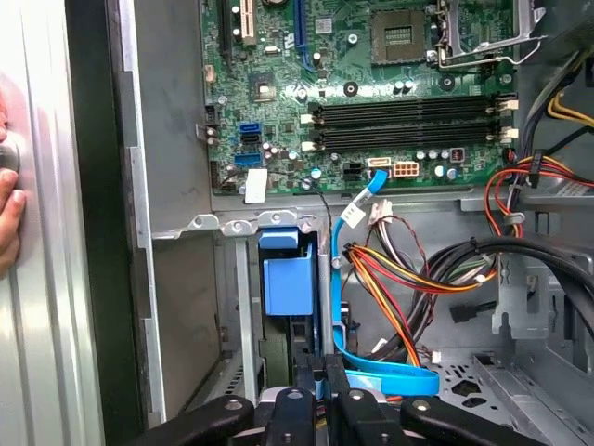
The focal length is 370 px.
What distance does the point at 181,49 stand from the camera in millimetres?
268

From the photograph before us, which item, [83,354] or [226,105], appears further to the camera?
[83,354]

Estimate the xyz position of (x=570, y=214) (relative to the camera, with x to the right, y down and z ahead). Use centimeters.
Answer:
(16.8, -0.8, 22.4)

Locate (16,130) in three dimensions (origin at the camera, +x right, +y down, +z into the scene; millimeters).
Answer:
(-266, -92, 343)

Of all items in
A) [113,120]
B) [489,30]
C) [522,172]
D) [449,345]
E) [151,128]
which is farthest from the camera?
[449,345]

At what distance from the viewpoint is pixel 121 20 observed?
0.509ft

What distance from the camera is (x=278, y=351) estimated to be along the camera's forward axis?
17.5 cm

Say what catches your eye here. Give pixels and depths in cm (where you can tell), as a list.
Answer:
- motherboard [371, 93]: 29.3 cm
- disk [290, 283]: 16.8 cm
- flat blue cable [385, 376]

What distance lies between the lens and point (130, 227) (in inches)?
6.28

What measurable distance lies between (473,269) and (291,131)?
17.5 centimetres

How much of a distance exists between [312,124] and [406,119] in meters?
0.074

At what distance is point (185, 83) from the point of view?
0.273m

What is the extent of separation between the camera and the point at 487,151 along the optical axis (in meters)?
0.288

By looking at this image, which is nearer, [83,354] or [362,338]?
[362,338]

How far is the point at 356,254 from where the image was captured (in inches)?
10.69

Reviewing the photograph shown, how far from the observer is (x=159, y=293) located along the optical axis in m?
0.215

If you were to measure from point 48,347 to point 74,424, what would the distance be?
0.081 metres

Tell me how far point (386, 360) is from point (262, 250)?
13.9 centimetres
